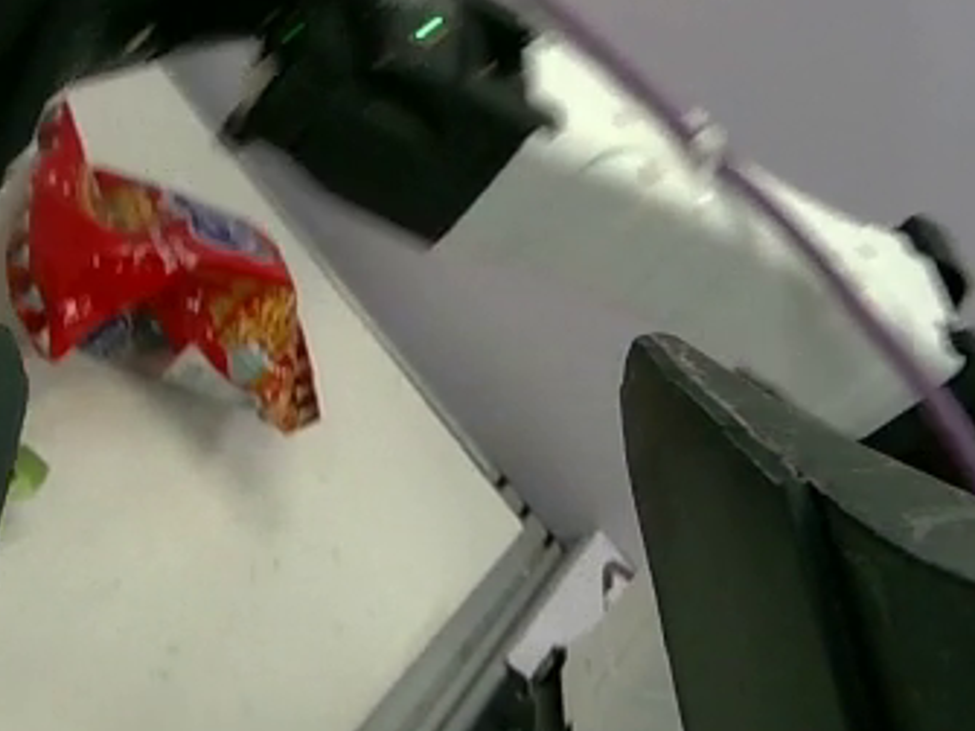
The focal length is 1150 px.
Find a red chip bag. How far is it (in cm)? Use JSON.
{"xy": [135, 275], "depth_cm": 65.9}
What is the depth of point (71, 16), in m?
0.227
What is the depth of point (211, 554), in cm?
68.9
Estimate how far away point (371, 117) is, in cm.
32.2
